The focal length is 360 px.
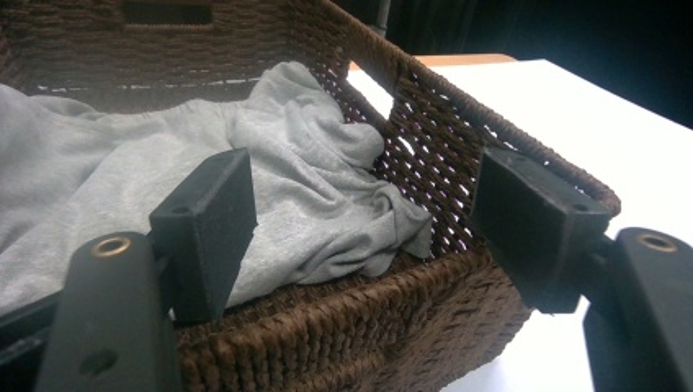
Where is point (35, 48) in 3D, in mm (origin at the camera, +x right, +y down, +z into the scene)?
(-282, -134, 319)

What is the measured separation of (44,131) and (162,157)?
0.07 metres

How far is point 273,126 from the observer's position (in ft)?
1.01

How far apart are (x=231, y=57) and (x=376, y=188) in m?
0.25

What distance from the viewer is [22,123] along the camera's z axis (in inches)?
8.27

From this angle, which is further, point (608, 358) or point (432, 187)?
point (432, 187)

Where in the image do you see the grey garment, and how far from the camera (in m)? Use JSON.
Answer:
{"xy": [311, 178], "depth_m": 0.241}

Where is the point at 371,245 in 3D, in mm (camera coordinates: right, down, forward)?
(15, 30, 213)

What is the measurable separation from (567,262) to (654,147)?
1.731ft

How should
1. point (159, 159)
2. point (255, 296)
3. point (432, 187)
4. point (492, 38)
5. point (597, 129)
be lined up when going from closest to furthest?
point (255, 296)
point (432, 187)
point (159, 159)
point (597, 129)
point (492, 38)

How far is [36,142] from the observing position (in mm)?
215

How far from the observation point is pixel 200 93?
0.39 metres

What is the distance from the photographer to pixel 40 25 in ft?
1.02

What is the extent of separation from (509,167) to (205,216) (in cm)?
7.7

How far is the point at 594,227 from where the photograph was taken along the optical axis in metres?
0.07

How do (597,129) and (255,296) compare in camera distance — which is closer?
(255,296)

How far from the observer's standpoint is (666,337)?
5.1 centimetres

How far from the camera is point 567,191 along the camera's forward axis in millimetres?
82
